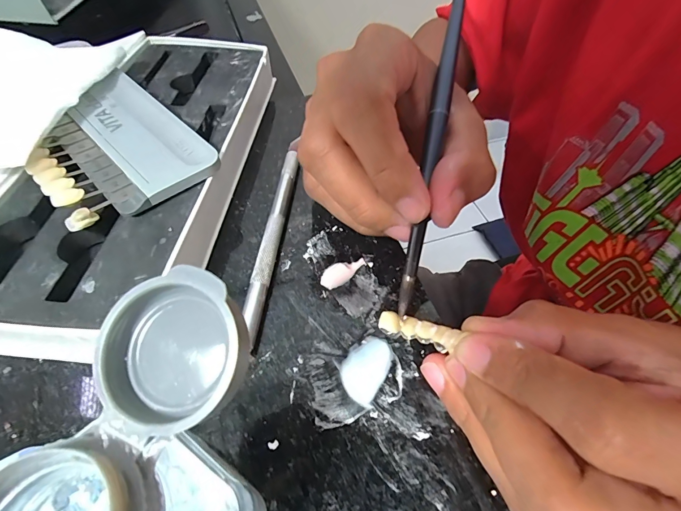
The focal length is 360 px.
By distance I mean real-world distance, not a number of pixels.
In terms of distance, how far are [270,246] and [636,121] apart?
0.718 ft

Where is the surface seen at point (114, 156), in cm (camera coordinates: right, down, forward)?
(-10.2, -4.5, 16.0)

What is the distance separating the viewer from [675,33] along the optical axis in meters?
0.178

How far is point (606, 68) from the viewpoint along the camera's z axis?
21.1 cm

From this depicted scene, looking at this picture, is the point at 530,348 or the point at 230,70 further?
the point at 230,70

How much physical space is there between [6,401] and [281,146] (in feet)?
0.560

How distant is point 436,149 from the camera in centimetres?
14.4

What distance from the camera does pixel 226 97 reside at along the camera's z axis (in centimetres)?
20.4

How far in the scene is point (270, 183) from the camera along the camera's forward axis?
7.77 inches

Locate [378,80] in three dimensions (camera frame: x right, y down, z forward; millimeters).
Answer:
(13, -58, 119)

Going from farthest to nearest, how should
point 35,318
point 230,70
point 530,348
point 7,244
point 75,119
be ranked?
point 230,70
point 75,119
point 7,244
point 35,318
point 530,348

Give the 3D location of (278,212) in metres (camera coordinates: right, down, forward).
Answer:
(-0.030, -0.021, 0.175)

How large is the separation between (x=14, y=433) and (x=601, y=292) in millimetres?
326

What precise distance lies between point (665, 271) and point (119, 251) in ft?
0.916

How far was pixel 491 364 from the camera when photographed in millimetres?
104

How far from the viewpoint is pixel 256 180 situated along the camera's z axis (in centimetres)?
19.8

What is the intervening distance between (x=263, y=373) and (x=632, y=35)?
26.0 centimetres

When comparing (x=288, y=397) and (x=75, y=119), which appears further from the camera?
(x=75, y=119)

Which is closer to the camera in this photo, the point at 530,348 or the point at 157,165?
the point at 530,348

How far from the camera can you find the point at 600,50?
21.3 cm

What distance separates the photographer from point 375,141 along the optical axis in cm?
11.9

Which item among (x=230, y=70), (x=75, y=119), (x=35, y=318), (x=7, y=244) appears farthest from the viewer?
(x=230, y=70)

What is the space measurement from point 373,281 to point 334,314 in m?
0.024
